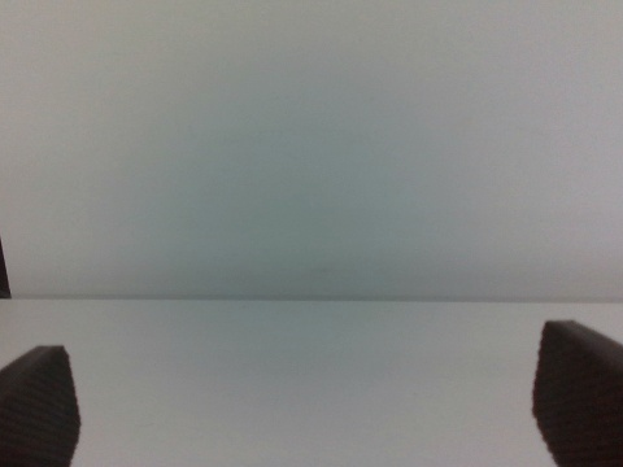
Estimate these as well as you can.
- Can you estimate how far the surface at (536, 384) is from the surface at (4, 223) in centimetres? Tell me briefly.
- Looks like 62.5 cm.
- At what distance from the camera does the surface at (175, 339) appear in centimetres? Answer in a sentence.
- I'd say 53.9 cm.
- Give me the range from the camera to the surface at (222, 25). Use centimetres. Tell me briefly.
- Approximately 55.9 cm.
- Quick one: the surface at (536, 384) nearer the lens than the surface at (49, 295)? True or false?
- true
